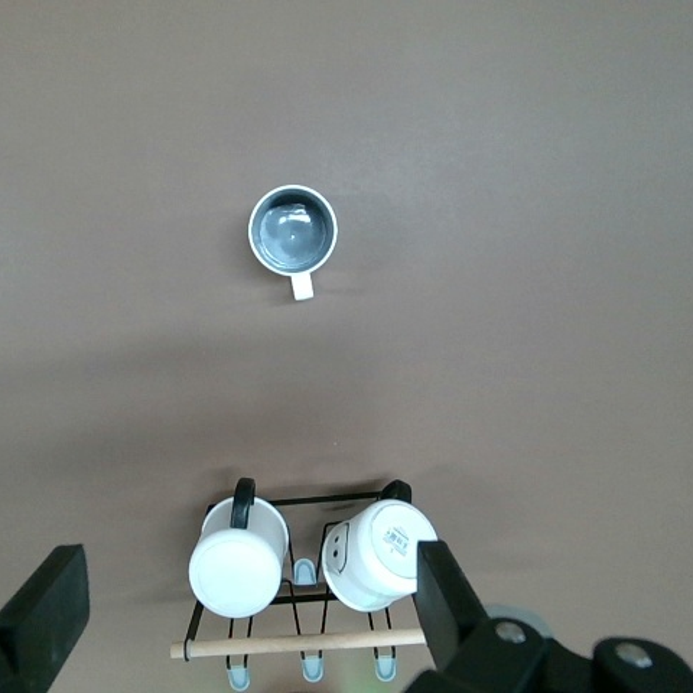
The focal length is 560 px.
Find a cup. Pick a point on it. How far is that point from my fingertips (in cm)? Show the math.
Where the fingertips would meet: pixel (252, 552), depth ≈ 16.4 cm
Cup: pixel (236, 562), depth ≈ 51.3 cm
Ahead = object depth - fingertip depth = 51.3 - 16.4 = 34.9 cm
Right of the fingertips ≈ -3.8 cm
Down from the fingertips ≈ 13.7 cm
Total distance = √(ahead² + right² + down²) = √(34.9² + (-3.8)² + 13.7²) = 37.7 cm
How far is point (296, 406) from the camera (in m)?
0.652
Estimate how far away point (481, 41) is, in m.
0.574
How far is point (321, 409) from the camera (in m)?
0.652
